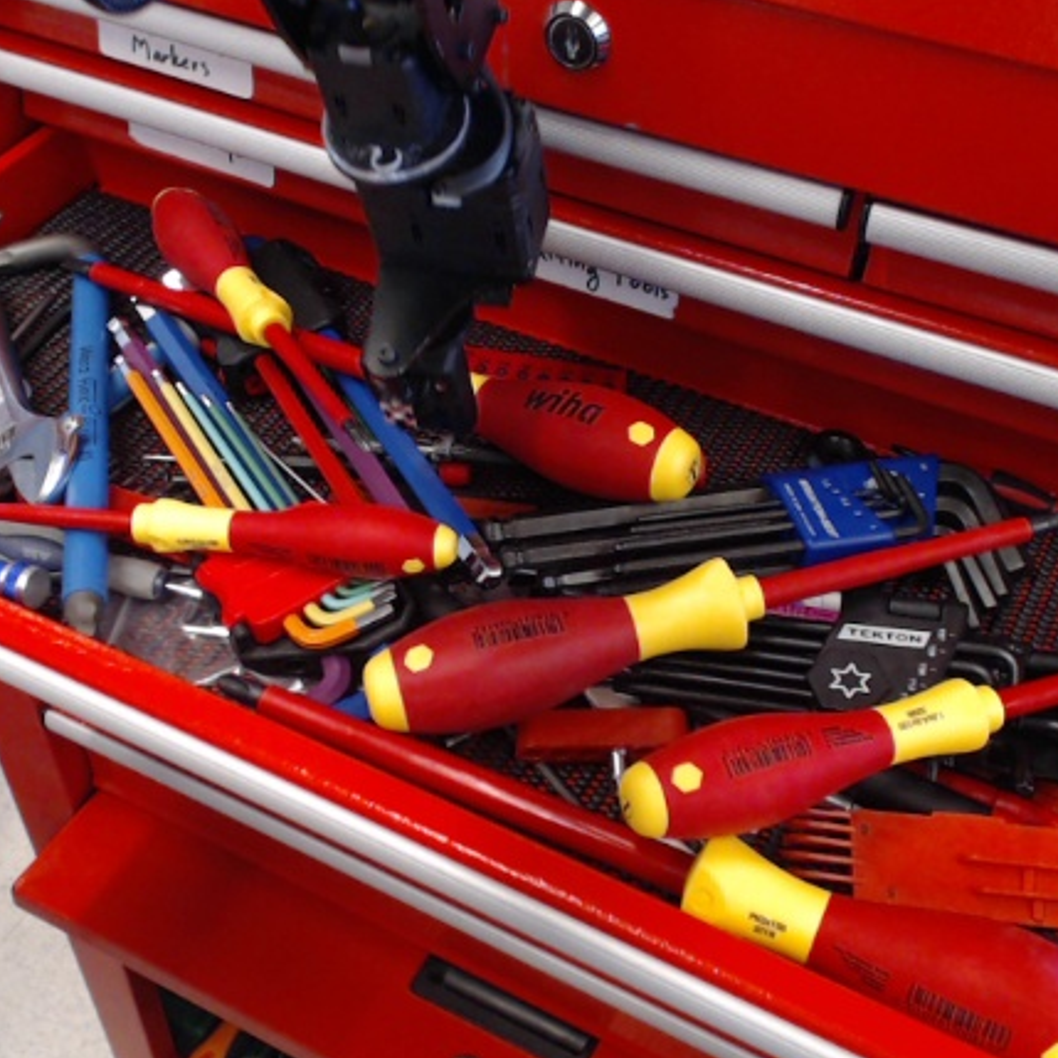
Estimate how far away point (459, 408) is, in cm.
45.0
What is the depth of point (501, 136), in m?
0.394
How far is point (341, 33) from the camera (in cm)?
36.7
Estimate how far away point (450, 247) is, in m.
0.420
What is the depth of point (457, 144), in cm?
39.2
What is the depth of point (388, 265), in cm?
43.3
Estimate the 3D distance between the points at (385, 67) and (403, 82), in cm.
0.6
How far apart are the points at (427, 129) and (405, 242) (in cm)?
4.6
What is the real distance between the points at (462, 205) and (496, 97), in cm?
3.0
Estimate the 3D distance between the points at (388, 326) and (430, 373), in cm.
1.9
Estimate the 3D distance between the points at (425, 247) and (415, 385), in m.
0.040
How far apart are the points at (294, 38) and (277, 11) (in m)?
0.013
